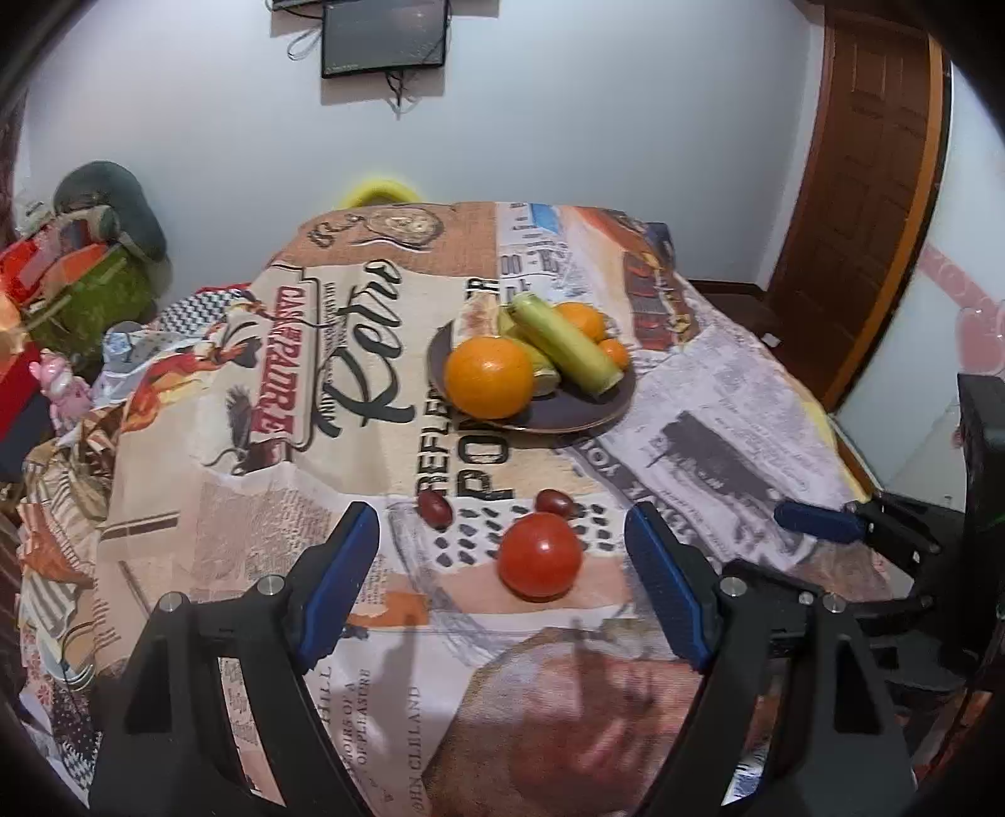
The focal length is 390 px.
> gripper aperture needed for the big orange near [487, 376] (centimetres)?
Around 6.3 cm.
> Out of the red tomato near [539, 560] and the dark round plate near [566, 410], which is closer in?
The red tomato.
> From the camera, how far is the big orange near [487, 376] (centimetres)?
Around 26.5 cm.
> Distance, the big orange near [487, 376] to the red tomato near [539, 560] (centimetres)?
Around 12.8 cm.
